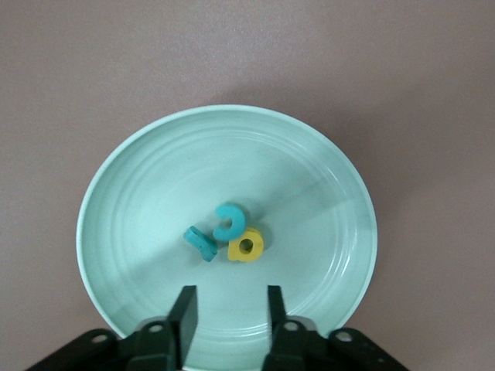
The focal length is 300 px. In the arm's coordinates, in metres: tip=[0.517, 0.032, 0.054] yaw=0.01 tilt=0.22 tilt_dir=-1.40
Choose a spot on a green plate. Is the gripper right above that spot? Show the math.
Green plate: at (140, 186)
Where the gripper would land: (232, 256)
Gap right in the picture ≈ -0.059 m
Gap up in the picture ≈ 0.053 m
Picture right, in the arm's axes = (cos(yaw), sin(yaw)) = (cos(0.01), sin(0.01)) = (1.000, 0.010)
Picture up, in the arm's axes = (-sin(yaw), cos(yaw)) = (-0.010, 1.000)
Move = gap right × picture right + gap up × picture up = -0.059 × (1.000, 0.010) + 0.053 × (-0.010, 1.000) = (-0.060, 0.052) m
Target = tip + move = (0.517, 0.032) + (-0.060, 0.052) = (0.457, 0.084) m
Length of the move = √((-0.060)² + 0.052²) = 0.079 m
Lined up (within 0.02 m)? 0.079 ≥ 0.02, so no
